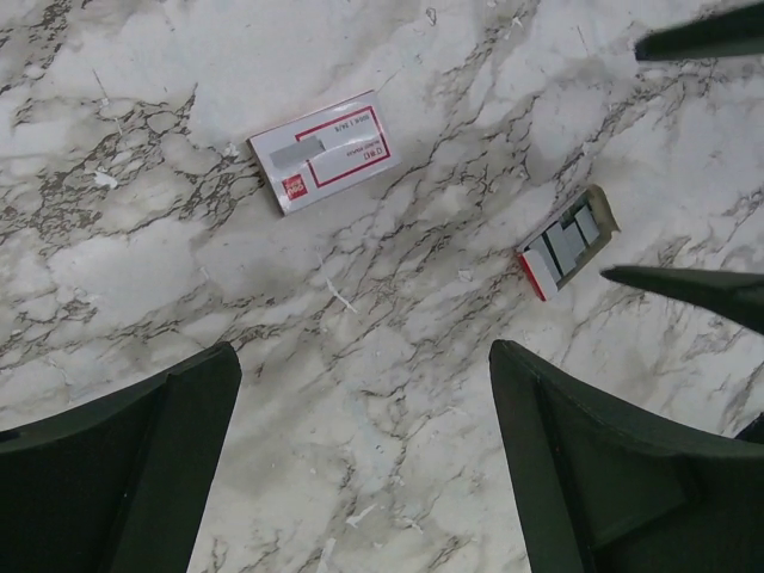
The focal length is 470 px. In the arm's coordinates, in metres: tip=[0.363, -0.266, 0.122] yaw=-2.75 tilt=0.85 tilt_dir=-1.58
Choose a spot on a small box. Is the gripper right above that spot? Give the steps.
Small box: pixel (330, 149)
Spot straight below the gripper: (290, 309)
Offset right in the picture ≈ 0.018 m
Offset up in the picture ≈ 0.079 m
Picture right, in the arm's axes = (cos(yaw), sin(yaw)) = (cos(-2.75), sin(-2.75)) = (-0.924, -0.382)
Picture up, in the arm's axes = (-sin(yaw), cos(yaw)) = (0.382, -0.924)
Move = offset right × picture right + offset up × picture up = 0.018 × (-0.924, -0.382) + 0.079 × (0.382, -0.924) = (0.014, -0.080) m
Goal = tip + move = (0.363, -0.266) + (0.014, -0.080) = (0.377, -0.346) m
Length of the move = √(0.014² + (-0.080)²) = 0.081 m
Lined up (within 0.02 m)? 0.081 ≥ 0.02, so no
